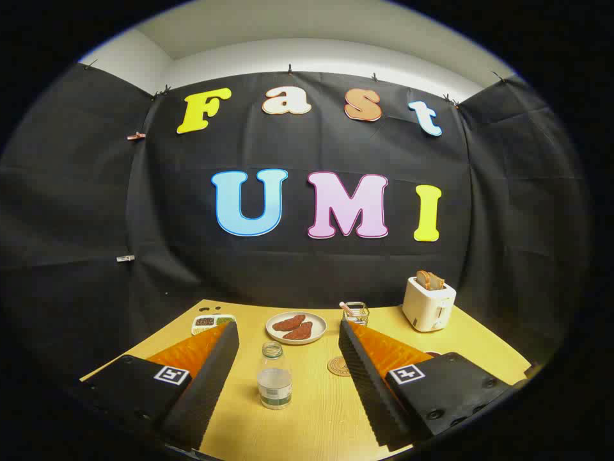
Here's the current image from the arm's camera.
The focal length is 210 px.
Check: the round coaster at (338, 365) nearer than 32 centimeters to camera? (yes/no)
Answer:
no
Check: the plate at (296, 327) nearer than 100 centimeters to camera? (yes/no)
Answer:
yes
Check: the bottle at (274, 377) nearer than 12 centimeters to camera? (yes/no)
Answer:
no
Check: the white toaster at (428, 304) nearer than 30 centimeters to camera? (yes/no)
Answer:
no
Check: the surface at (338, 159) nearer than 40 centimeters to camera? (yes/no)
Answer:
no
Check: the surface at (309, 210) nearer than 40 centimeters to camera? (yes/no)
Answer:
no
